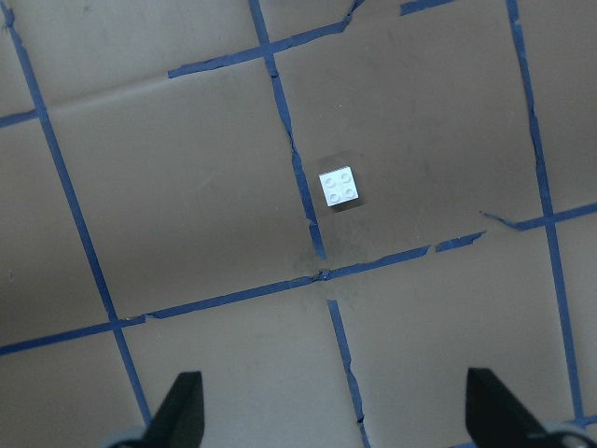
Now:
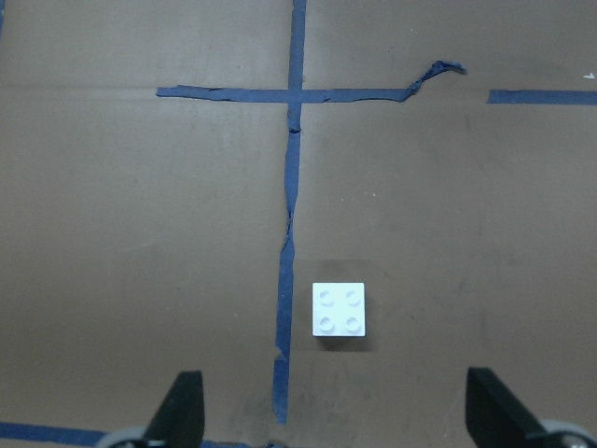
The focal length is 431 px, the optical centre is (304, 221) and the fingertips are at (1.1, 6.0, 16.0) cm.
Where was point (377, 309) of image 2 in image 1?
[361, 178]
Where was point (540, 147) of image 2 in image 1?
[442, 39]
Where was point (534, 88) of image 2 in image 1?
out of view
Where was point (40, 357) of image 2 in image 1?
[167, 268]
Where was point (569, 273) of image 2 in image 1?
[473, 120]
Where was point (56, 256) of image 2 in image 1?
[149, 207]
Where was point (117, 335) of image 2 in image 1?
[208, 242]
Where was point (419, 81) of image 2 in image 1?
[350, 13]
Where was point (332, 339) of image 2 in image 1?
[340, 205]
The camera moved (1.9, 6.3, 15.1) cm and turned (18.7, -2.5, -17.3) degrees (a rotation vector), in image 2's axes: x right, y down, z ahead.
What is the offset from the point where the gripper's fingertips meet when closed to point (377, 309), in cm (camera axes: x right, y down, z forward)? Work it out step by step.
Same point in image 1: (361, 178)
Lens distortion: small
With the camera's turn undone = (361, 178) rotated by (-18.7, 2.5, 17.3) degrees = (371, 341)
Shift in y = 341 - 309 = 32 px
Pixels from centre = 341 - 221 = 120 px
Depth = (focal length × move down - pixels from centre × move ahead) / shift = (431 × 6.3 - 120 × 15.1) / 32 = (2715.3 - 1812) / 32 = 903.3 / 32 = 28.2 cm
Right of the camera = (x - centre x) × depth / focal length = (377 - 304) × 28.2 / 431 = 4.8 cm
Down from the camera = (y - centre y) × depth / focal length = (309 - 221) × 28.2 / 431 = 5.8 cm
Offset = (right, down, depth) - fingertips = (4.8, 5.8, 28.2) - (1.1, 6.0, 16.0) = (3.7, -0.2, 12.2) cm
Between the fingers? no
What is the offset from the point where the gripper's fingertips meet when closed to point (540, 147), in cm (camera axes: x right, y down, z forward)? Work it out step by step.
Same point in image 1: (442, 39)
Lens distortion: small
With the camera's turn undone = (442, 39) rotated by (-18.7, 2.5, 17.3) degrees = (479, 234)
Shift in y = 234 - 147 = 87 px
Pixels from centre = 234 - 221 = 13 px
Depth = (focal length × move down - pixels from centre × move ahead) / shift = (431 × 6.3 - 13 × 15.1) / 87 = (2715.3 - 196.3) / 87 = 2519 / 87 = 29.0 cm
Right of the camera = (x - centre x) × depth / focal length = (540 - 304) × 29.0 / 431 = 15.9 cm
Down from the camera = (y - centre y) × depth / focal length = (147 - 221) × 29.0 / 431 = -5.0 cm
Offset = (right, down, depth) - fingertips = (15.9, -5.0, 29.0) - (1.1, 6.0, 16.0) = (14.8, -11.0, 13.0) cm
Between the fingers? no
